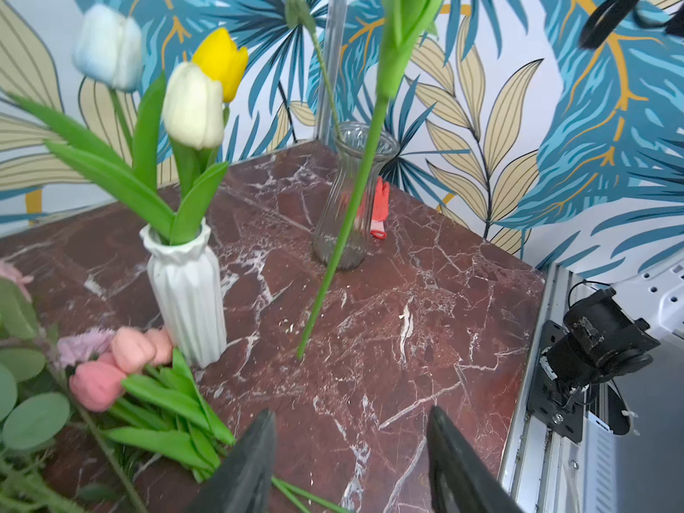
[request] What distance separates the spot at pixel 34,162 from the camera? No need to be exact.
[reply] 45 cm
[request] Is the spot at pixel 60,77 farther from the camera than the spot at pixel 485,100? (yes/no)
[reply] No
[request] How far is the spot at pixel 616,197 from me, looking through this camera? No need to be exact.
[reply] 56 cm
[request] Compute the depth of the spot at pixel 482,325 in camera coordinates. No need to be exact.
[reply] 50 cm
